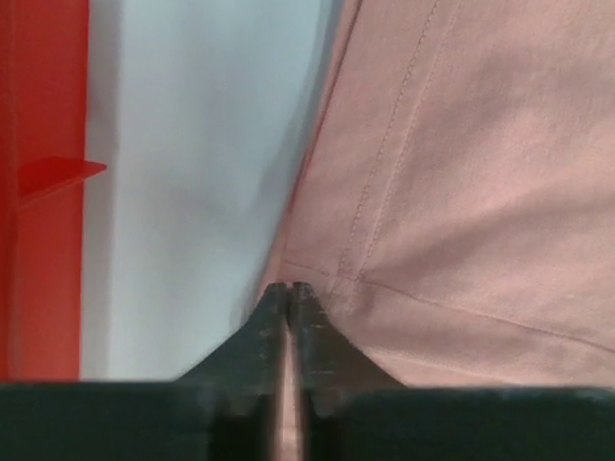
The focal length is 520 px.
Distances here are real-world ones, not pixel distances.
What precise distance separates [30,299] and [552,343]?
0.546 ft

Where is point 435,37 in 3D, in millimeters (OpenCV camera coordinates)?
(37, -57, 151)

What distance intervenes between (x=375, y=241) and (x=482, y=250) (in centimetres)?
3.5

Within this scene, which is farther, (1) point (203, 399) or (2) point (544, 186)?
(2) point (544, 186)

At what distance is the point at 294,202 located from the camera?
0.560ft

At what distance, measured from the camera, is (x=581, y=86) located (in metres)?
0.155

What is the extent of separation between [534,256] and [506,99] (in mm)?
52

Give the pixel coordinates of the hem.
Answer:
(318,281)

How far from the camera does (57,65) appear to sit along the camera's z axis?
0.467ft

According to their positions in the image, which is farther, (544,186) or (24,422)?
(544,186)

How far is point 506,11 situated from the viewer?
0.488ft

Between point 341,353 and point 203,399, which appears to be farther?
point 341,353

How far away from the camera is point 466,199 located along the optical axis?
0.547 ft

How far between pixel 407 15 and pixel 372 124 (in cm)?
3.3

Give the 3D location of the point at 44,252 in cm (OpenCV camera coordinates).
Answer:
(-7.5, 0.6, 14.4)

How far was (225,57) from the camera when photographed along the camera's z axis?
0.527 feet

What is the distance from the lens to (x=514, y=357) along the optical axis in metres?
0.182

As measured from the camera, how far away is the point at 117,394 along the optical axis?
0.034 metres
